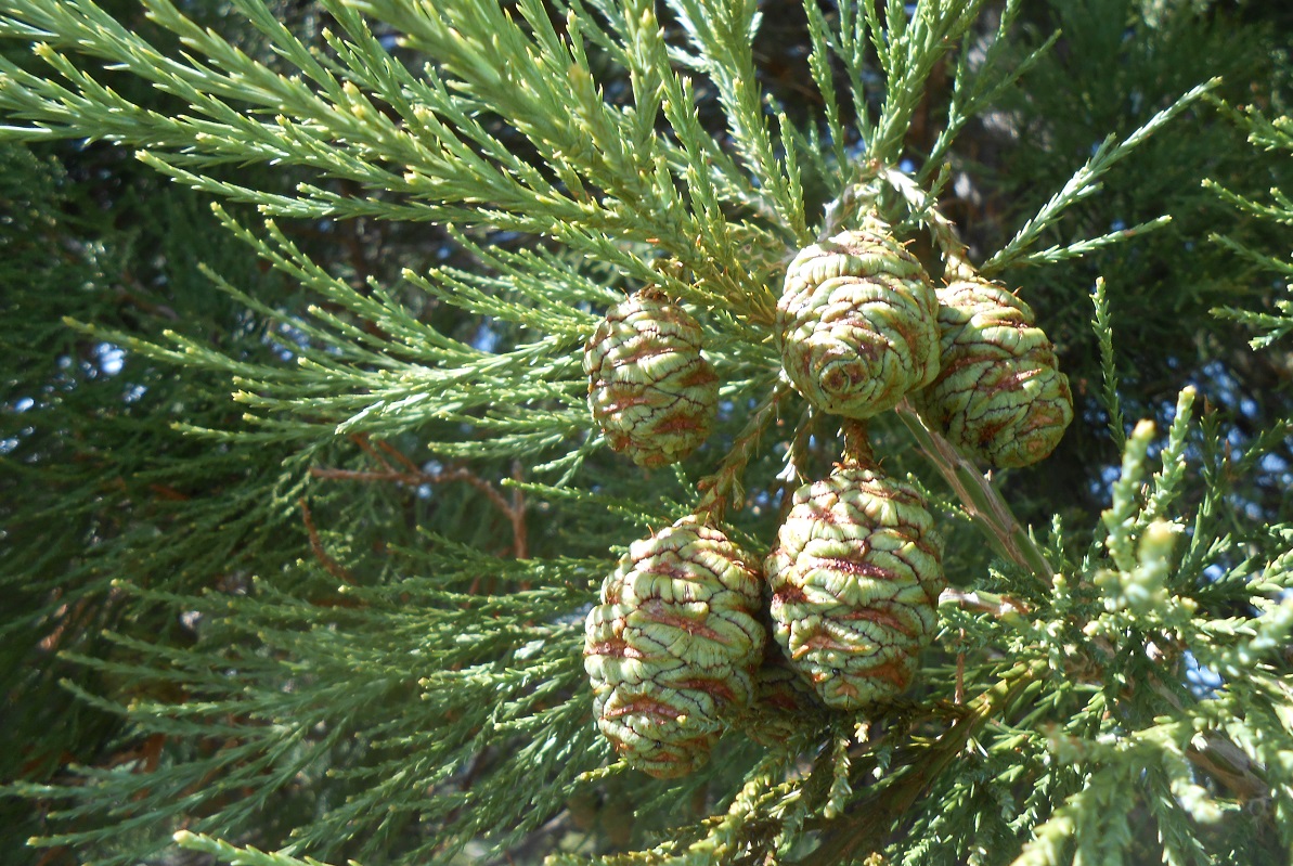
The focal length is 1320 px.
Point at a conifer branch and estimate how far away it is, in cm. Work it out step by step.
Pixel: (979, 498)
Edges: (899, 404), (1049, 584)
Size in pixels = sqrt((1049 - 899)**2 + (584 - 404)**2) = 234 px
True size ~ 5.6 cm
Distance from the camera = focal length * true size / size in pixels = 1320 * 5.6 / 234 = 31.6 cm
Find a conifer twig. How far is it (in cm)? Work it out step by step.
Pixel: (436, 478)
Edges: (312, 468), (524, 512)
Size in pixels = sqrt((524 - 312)**2 + (512 - 468)**2) = 217 px
True size ~ 7.6 cm
Distance from the camera = focal length * true size / size in pixels = 1320 * 7.6 / 217 = 46.2 cm
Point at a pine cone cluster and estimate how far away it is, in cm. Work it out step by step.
Pixel: (829, 524)
Edges: (628, 760), (960, 280)
Size in pixels = sqrt((960 - 628)**2 + (760 - 280)**2) = 584 px
True size ~ 12.2 cm
Distance from the camera = focal length * true size / size in pixels = 1320 * 12.2 / 584 = 27.6 cm
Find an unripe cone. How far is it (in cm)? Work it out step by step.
Pixel: (674, 646)
Edges: (648, 771), (700, 522)
Size in pixels = sqrt((700 - 648)**2 + (771 - 522)**2) = 254 px
True size ~ 5.2 cm
Distance from the camera = focal length * true size / size in pixels = 1320 * 5.2 / 254 = 27.0 cm
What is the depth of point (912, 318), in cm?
26.9
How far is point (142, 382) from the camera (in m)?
0.497
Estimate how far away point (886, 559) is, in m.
0.267
